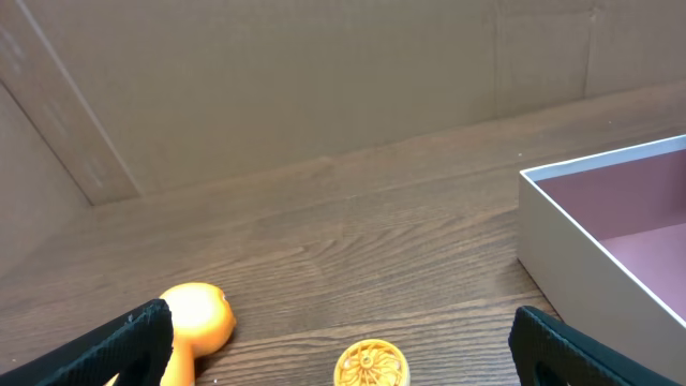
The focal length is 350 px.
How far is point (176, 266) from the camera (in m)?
0.429
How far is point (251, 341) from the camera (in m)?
0.305
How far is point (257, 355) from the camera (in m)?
0.291
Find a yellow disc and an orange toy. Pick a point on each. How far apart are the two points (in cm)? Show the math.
Yellow disc: at (372, 362), depth ~ 23.7 cm
Orange toy: at (204, 321), depth ~ 27.9 cm
Gap in the image plane ~ 13.3 cm
Depth gap = 27.9 - 23.7 = 4.2 cm
Straight-line distance = sqrt(gap in the image plane**2 + depth gap**2) = sqrt(13.3**2 + 4.2**2) = 13.9 cm
